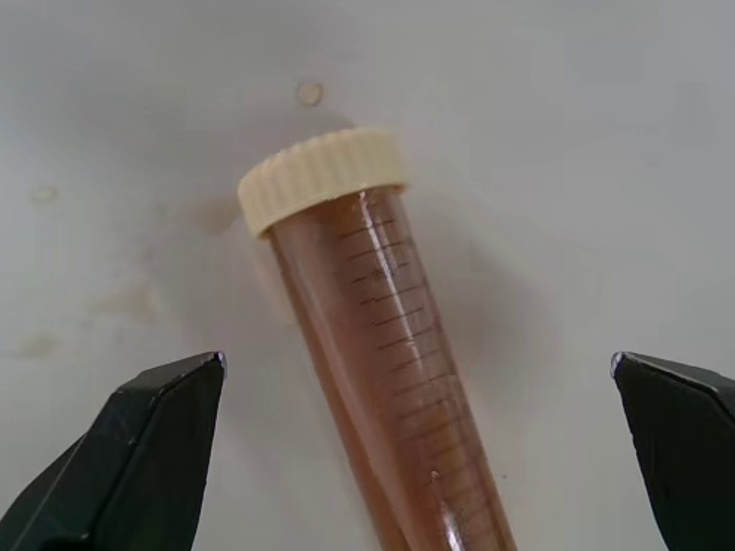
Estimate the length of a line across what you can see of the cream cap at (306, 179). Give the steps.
True span ~ 3.6 cm
Edges: (241, 202), (397, 148)
Span in pixels = sqrt((397 - 241)**2 + (202 - 148)**2) = 165 px
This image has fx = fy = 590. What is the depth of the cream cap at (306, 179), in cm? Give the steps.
Depth = focal length * true span / span in pixels = 590 * 3.6 / 165 = 12.9 cm
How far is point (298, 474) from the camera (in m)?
0.138
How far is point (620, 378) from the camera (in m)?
0.100
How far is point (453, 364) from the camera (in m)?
0.140
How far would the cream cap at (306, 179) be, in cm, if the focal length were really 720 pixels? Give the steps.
Depth = focal length * true span / span in pixels = 720 * 3.6 / 165 = 15.7 cm
